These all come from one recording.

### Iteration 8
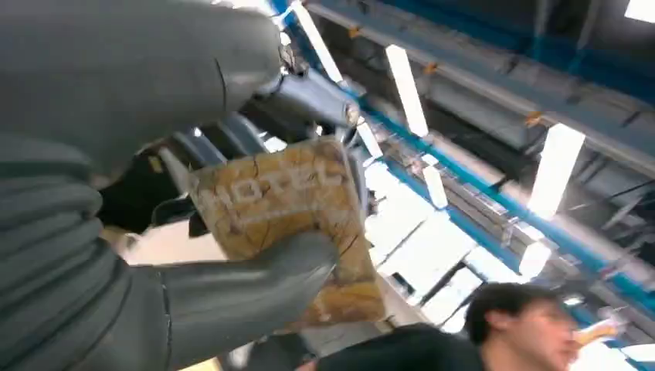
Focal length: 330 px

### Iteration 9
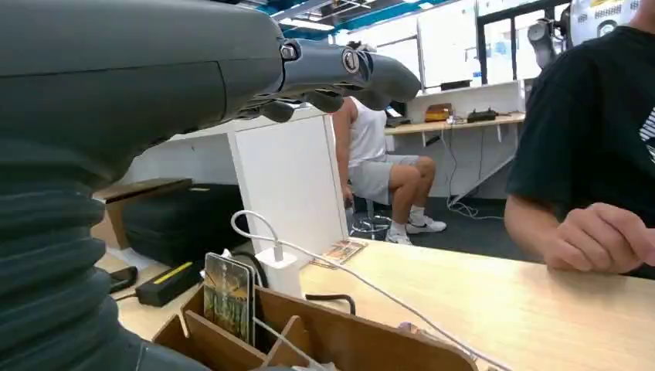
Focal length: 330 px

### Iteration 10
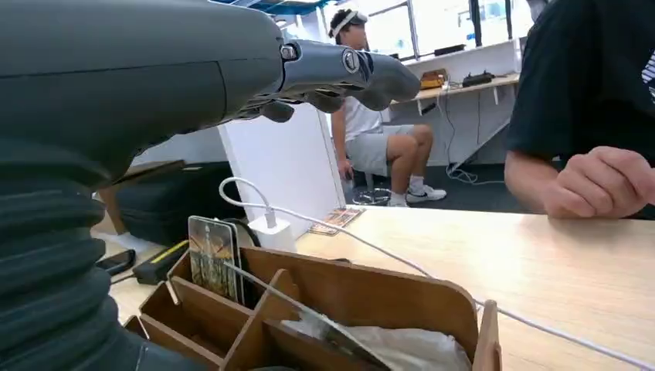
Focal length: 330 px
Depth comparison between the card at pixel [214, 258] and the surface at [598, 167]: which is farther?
My answer is the surface at [598, 167].
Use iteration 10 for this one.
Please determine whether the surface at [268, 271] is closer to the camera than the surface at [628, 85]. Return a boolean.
true
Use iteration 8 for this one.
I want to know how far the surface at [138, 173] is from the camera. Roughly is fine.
Estimated at 63 cm.
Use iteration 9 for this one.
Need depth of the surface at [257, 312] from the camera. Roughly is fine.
The surface at [257, 312] sits about 22 cm away.
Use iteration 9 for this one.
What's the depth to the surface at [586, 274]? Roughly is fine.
40 cm, roughly.
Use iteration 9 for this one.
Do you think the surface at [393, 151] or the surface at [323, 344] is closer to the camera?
The surface at [323, 344], by the look of it.
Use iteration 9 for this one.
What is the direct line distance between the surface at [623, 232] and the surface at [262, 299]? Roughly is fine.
They're about 38 cm apart.
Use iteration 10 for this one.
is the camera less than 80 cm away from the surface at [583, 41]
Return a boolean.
true
